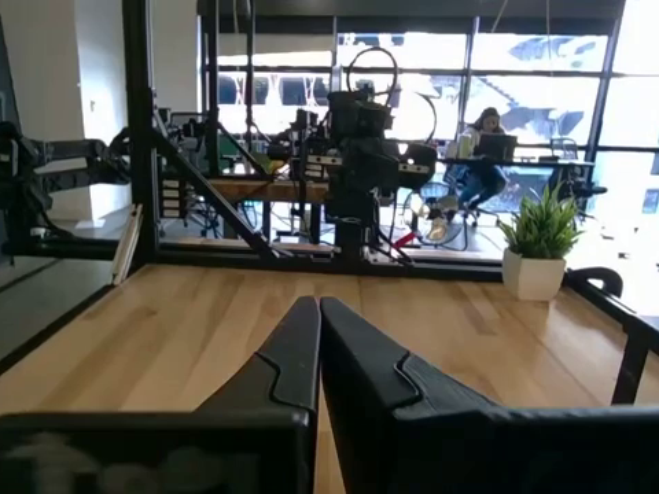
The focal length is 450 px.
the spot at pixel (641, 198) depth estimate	457.1 cm
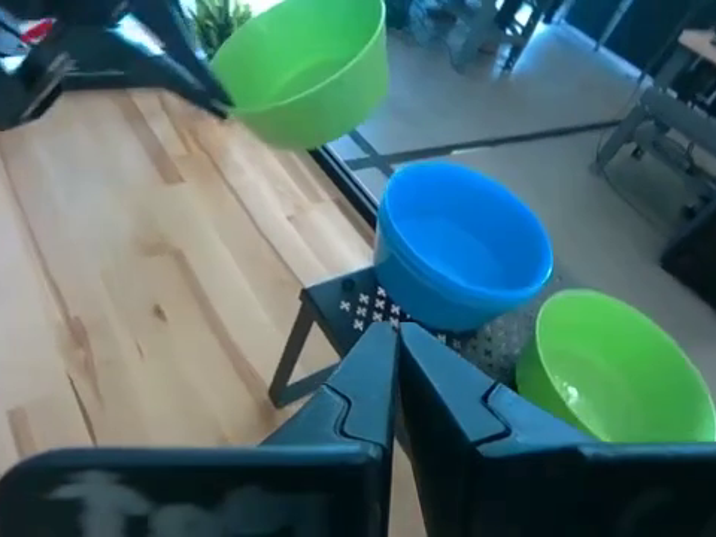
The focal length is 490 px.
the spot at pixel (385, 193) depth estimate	31.0 cm
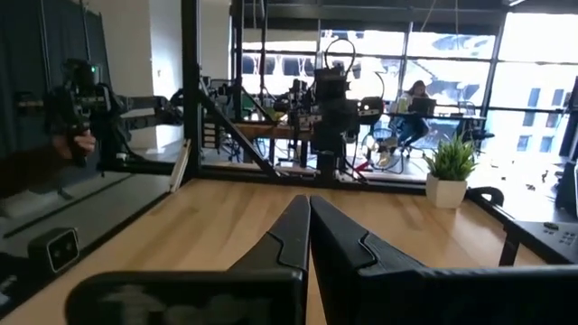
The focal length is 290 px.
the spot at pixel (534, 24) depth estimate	403.1 cm
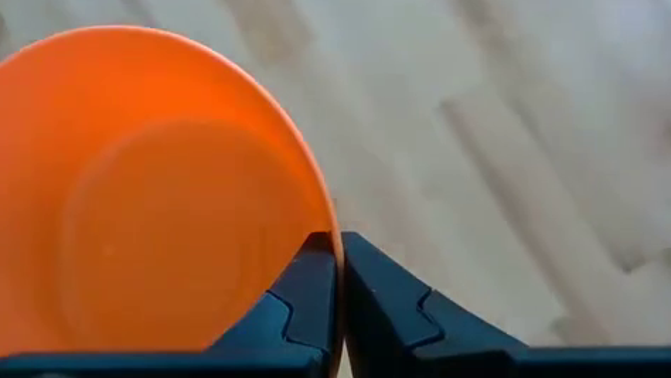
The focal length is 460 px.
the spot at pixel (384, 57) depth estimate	30.9 cm
